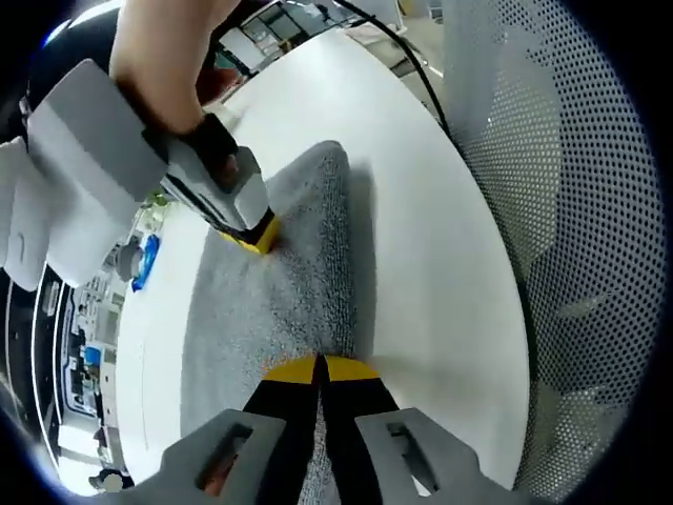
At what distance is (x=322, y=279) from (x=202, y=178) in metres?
0.090

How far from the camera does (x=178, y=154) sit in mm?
62

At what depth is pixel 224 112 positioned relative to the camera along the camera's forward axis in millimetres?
520

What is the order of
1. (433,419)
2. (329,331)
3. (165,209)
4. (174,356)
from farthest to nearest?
(165,209), (174,356), (329,331), (433,419)

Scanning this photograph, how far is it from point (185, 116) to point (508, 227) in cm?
16.4

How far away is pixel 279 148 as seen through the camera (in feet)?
0.893

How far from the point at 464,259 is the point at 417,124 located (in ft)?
0.428

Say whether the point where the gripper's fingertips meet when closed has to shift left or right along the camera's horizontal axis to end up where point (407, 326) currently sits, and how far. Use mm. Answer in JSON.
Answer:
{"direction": "right", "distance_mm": 45}

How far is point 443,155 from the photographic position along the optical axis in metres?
0.136

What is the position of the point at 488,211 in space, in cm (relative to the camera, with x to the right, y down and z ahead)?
(9.6, -2.6, 10.5)

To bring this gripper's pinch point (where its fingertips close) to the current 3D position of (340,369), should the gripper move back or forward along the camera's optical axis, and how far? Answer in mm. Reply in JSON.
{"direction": "back", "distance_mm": 35}

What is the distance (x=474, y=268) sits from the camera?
0.329ft

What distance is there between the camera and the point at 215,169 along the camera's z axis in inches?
3.19

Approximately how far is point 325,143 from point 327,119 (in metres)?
0.094

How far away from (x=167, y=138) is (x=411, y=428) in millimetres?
126

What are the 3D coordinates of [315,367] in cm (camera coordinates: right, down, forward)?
(-0.6, 5.2, 9.5)

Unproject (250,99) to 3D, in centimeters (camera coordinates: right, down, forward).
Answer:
(-27.4, -55.7, 61.4)

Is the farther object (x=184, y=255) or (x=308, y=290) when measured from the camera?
(x=184, y=255)

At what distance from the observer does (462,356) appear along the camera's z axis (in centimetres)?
8.7

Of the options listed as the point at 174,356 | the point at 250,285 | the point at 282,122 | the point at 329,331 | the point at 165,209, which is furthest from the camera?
the point at 165,209

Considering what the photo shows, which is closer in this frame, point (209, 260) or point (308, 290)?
point (308, 290)

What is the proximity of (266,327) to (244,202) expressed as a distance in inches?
3.45

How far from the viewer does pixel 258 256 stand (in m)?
0.173

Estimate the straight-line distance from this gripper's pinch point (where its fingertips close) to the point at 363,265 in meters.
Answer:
0.053

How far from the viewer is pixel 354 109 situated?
219 mm

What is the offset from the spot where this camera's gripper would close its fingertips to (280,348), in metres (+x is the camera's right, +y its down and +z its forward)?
(-0.028, 0.009, 0.008)
